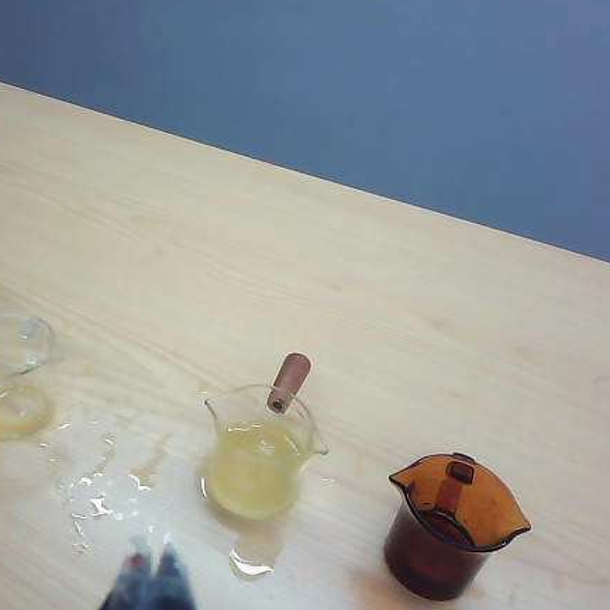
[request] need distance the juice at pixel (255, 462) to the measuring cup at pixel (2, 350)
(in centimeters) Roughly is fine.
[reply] 22
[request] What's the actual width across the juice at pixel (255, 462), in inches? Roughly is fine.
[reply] 2
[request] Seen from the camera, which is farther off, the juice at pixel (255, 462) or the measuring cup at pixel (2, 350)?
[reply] measuring cup
